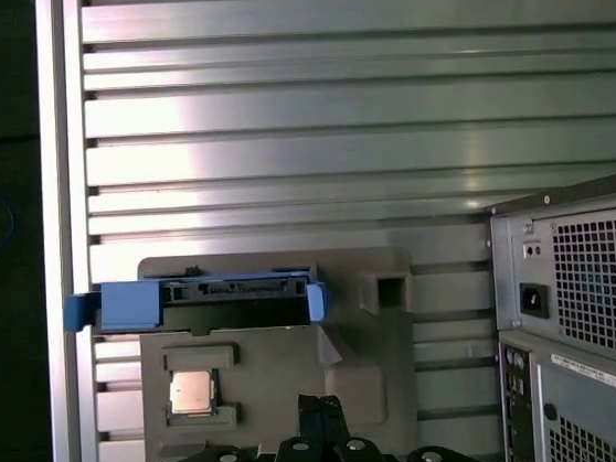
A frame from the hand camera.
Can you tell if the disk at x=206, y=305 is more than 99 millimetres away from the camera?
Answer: yes
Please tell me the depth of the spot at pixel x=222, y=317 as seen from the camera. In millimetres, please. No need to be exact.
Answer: The camera is 198 millimetres from the spot at pixel x=222, y=317.
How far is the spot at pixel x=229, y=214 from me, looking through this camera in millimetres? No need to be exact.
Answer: Close to 355 millimetres.
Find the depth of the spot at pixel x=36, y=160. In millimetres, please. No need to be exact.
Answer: The depth is 1119 millimetres.
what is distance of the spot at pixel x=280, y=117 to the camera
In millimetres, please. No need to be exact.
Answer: I'd say 362 millimetres.
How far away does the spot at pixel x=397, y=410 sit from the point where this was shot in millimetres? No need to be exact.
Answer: It's about 348 millimetres away.
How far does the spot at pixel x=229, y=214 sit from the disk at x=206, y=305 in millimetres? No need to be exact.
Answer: Straight line: 165 millimetres.
